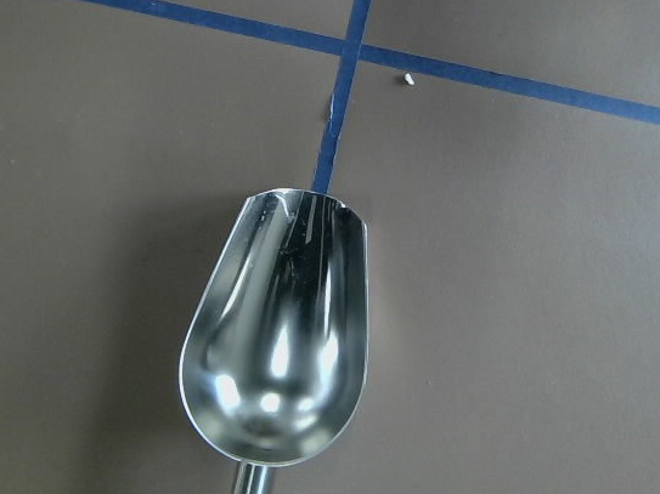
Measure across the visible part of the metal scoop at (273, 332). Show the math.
Physical size ~ 14.8 cm
Endpoints: (273, 191), (273, 466)
Apparent size = 466 - 191 = 275 px
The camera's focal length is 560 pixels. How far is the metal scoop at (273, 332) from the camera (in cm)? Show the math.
Depth = focal length * physical size / apparent size = 560 * 14.8 / 275 = 30.1 cm
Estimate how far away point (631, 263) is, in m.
0.339
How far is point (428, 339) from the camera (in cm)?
33.8
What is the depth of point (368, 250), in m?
0.340
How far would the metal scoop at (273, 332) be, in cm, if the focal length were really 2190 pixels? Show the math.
Depth = focal length * physical size / apparent size = 2190 * 14.8 / 275 = 117.9 cm
